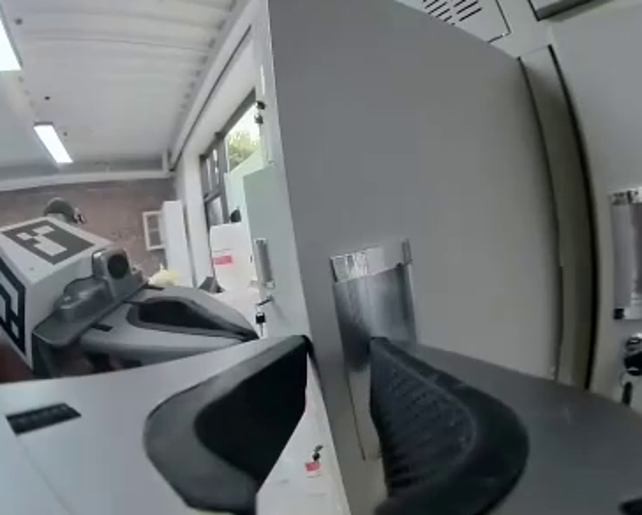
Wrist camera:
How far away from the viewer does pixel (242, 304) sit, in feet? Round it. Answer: 6
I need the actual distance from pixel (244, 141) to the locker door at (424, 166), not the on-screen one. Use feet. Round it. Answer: 10
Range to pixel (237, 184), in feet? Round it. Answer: 10
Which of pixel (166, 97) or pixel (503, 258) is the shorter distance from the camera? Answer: pixel (503, 258)
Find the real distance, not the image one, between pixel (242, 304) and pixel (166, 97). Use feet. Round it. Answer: 9
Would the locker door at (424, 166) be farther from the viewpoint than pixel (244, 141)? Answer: No
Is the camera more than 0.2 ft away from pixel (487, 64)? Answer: Yes
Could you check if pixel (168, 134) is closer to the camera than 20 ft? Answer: Yes
